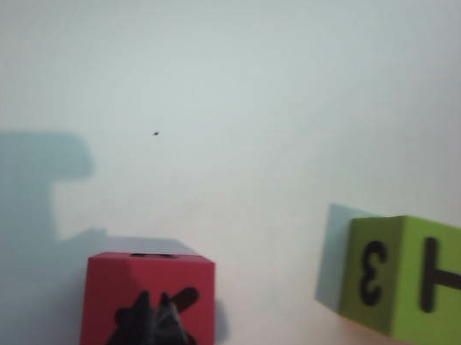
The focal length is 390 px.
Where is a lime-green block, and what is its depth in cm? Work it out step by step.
Position in the image: (402, 276)
Edges: (398, 338), (416, 218)
Apparent size = sqrt((416 - 398)^2 + (338 - 218)^2) = 121 px
Real size: about 4.9 cm
Distance = focal length * real size / apparent size = 390 * 4.9 / 121 = 15.8 cm
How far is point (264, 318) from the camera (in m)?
0.200
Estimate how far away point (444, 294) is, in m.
0.161
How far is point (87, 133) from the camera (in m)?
0.215
